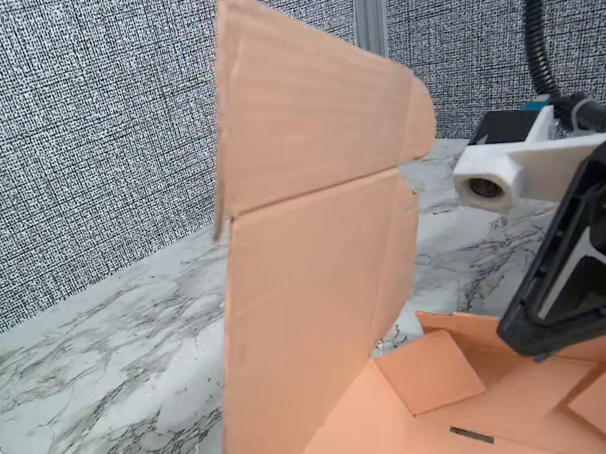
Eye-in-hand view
nearest to cam (pixel (25, 240)|pixel (597, 371)): pixel (597, 371)
pixel (120, 345)/pixel (16, 314) farther from lens: pixel (16, 314)
pixel (154, 202) depth from viewpoint (millimetres): 582
